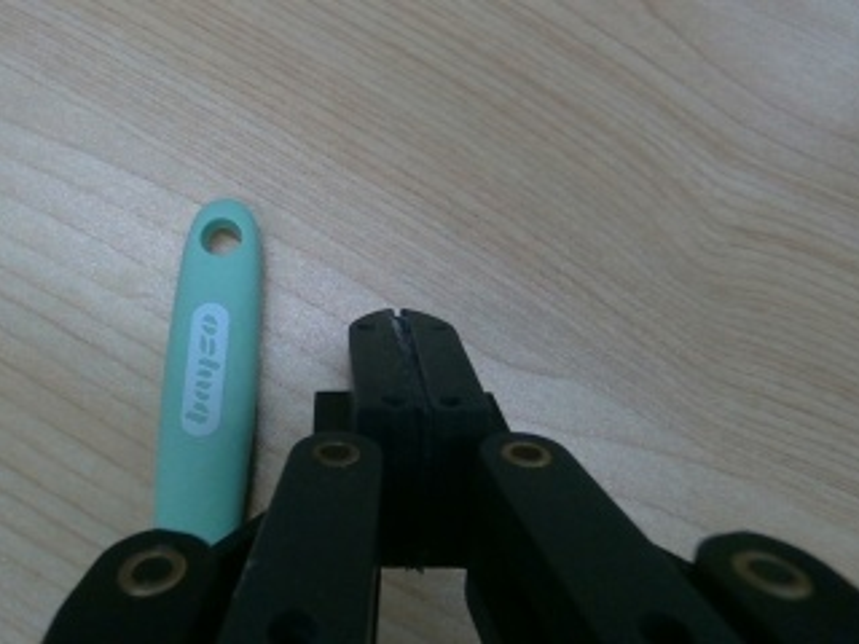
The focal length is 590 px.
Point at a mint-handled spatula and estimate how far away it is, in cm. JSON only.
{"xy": [213, 368], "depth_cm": 10.7}
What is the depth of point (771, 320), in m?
0.122
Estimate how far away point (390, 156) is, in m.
0.126
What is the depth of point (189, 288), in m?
0.111
